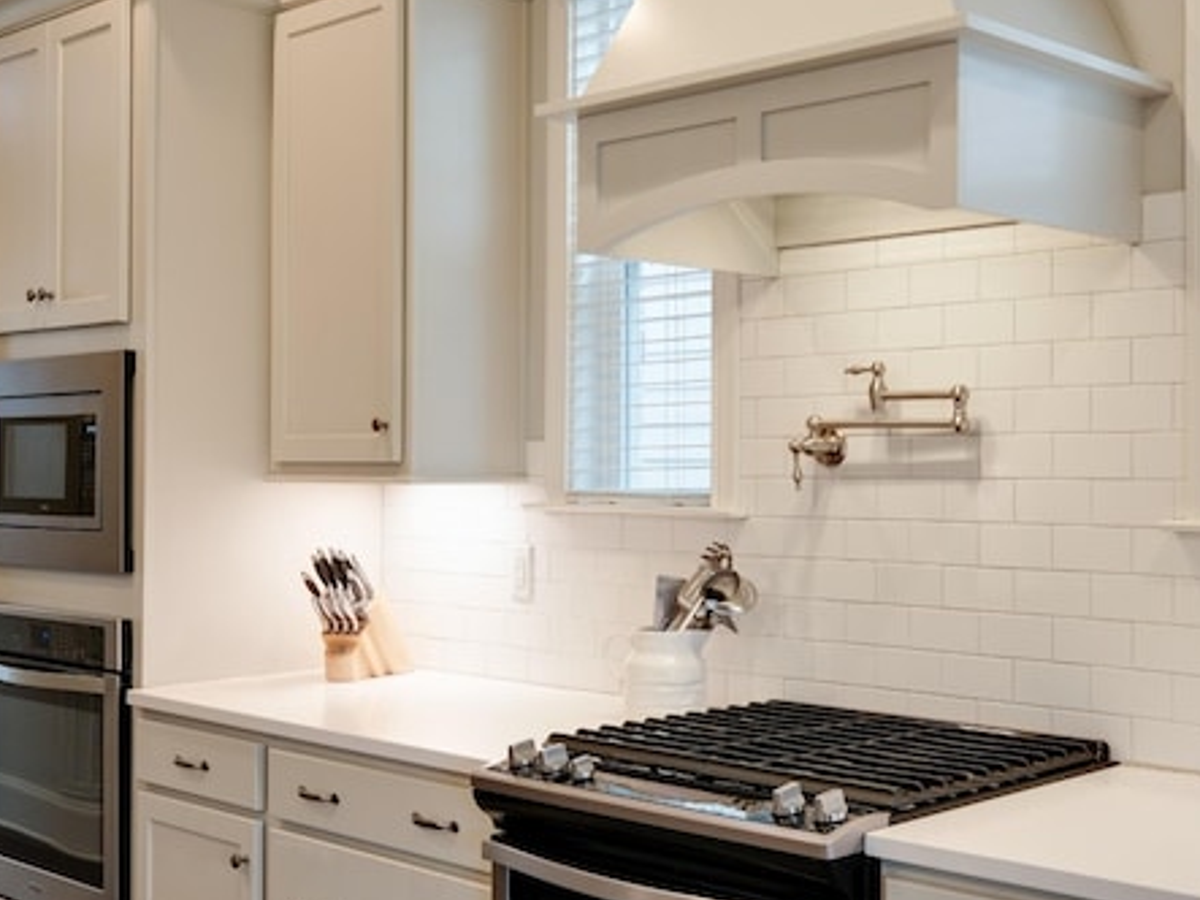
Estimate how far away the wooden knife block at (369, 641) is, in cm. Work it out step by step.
Endpoints: (323, 653), (408, 653)
Actual span ≈ 19.2 cm
Span in the image = 408 − 323 = 85 px
Focal length ≈ 1640 px
Distance = focal length × actual span ÷ span in the image = 1640 × 19.2 ÷ 85 = 370.4 cm
